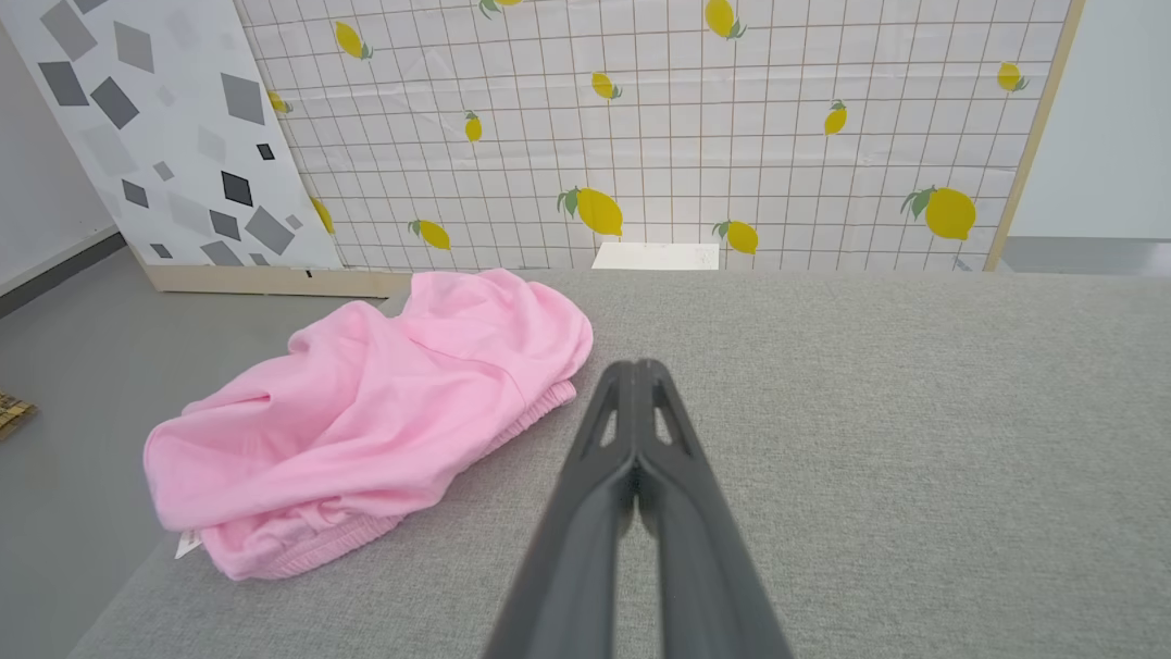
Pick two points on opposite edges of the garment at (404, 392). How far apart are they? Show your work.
Actual size ≈ 23.8 cm
Edge pixels: (200, 530), (554, 291)
Apparent size = sqrt((554 - 200)^2 + (530 - 291)^2) = 427 px
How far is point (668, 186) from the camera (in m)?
0.89
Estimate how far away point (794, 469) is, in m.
0.27
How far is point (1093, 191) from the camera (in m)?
0.93
